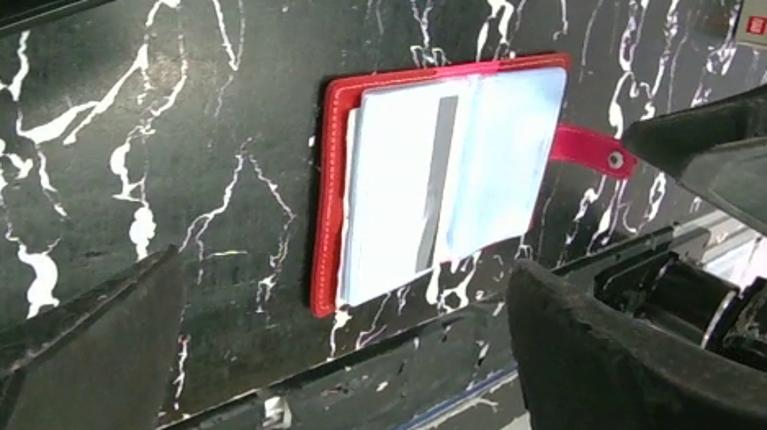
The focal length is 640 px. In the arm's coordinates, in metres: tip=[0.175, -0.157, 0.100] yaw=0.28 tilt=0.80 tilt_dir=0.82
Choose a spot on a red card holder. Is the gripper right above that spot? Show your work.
Red card holder: at (584, 147)
Where the gripper would land: (169, 140)
Offset right in the image ~ 0.227 m
Offset up in the image ~ -0.065 m
Image right, in the arm's axes = (cos(yaw), sin(yaw)) = (cos(0.28), sin(0.28)) = (0.961, 0.276)
Image up, in the arm's axes = (-sin(yaw), cos(yaw)) = (-0.276, 0.961)
Move = offset right * image right + offset up * image up = 0.227 * (0.961, 0.276) + (-0.065) * (-0.276, 0.961) = (0.236, 0.000) m
Goal = tip + move = (0.175, -0.157) + (0.236, 0.000) = (0.411, -0.157) m
Distance to move = sqrt(0.236**2 + 0.000**2) = 0.236 m
Lined up (within 0.02 m)? 0.236 >= 0.02, so no
